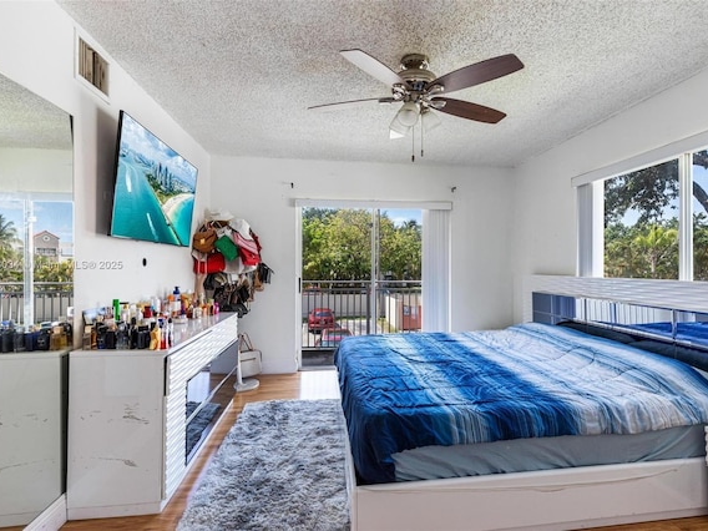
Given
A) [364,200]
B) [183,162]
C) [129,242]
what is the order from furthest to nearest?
[364,200] → [183,162] → [129,242]

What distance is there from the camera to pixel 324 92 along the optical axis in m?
2.49

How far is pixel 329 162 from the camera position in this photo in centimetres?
416

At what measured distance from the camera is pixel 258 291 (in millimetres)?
4030

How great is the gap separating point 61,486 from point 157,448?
466 millimetres

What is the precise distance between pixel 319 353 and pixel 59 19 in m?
4.07

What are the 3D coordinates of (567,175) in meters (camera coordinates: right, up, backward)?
(2.10, 0.89, -3.35)

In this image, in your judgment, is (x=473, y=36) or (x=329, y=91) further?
(x=329, y=91)

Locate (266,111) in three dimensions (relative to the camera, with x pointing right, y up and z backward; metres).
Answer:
(-0.71, 1.26, -2.84)

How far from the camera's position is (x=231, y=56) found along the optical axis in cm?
209

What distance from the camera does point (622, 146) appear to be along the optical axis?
2721mm

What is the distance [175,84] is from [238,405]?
8.58 feet

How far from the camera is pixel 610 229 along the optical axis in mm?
2992

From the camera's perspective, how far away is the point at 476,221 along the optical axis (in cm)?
436

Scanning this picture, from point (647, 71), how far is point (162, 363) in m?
3.35

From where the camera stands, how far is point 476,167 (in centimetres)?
436

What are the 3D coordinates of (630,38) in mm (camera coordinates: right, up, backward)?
(1494, 1230, -1835)

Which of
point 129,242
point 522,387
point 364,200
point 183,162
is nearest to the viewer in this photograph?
point 522,387

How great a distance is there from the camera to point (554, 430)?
61.6 inches

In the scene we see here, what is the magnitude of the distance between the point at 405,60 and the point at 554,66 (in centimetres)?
95

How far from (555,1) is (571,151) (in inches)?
81.1

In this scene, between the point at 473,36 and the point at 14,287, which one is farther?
the point at 473,36
